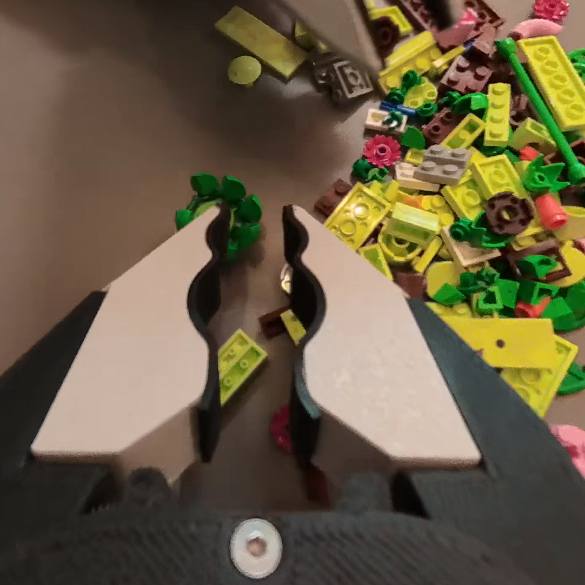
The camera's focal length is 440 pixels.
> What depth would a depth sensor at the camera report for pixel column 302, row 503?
155 mm
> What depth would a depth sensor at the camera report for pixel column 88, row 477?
61 mm
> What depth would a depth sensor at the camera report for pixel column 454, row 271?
163 mm
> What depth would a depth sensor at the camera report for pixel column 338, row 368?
80 mm
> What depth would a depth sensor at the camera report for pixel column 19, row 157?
185 mm
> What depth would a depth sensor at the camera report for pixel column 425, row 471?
67 mm
